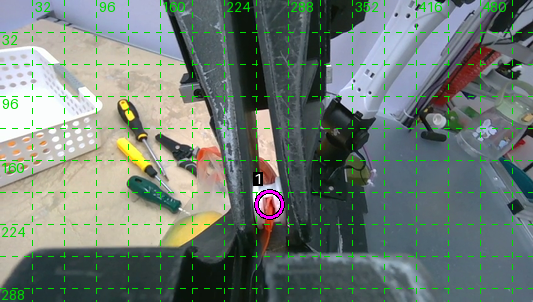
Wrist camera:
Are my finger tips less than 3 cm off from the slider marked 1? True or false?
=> false
